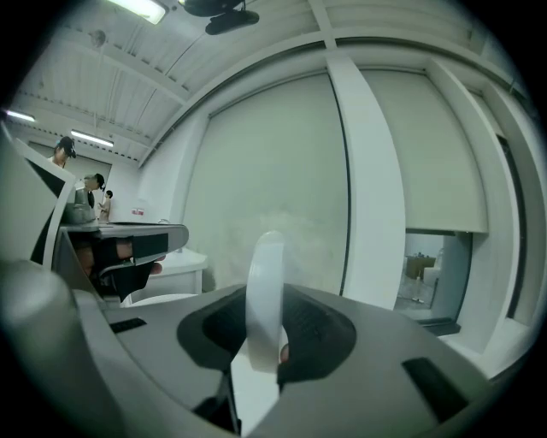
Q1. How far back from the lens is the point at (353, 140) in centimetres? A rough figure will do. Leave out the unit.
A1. 51

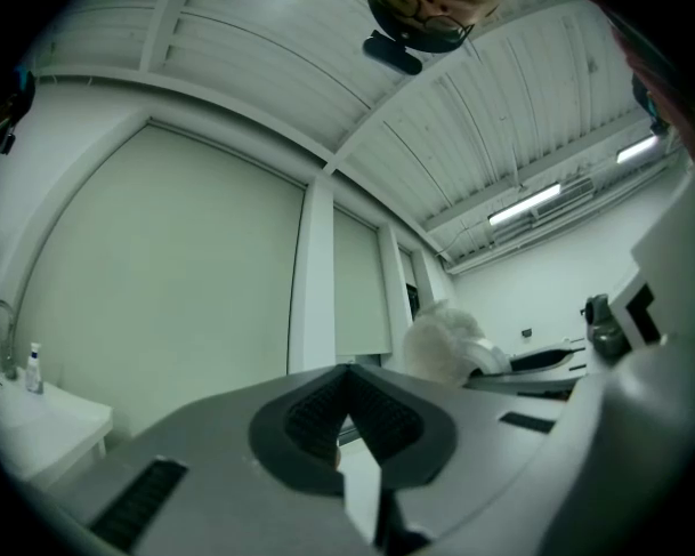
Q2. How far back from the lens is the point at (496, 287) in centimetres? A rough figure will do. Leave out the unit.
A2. 290

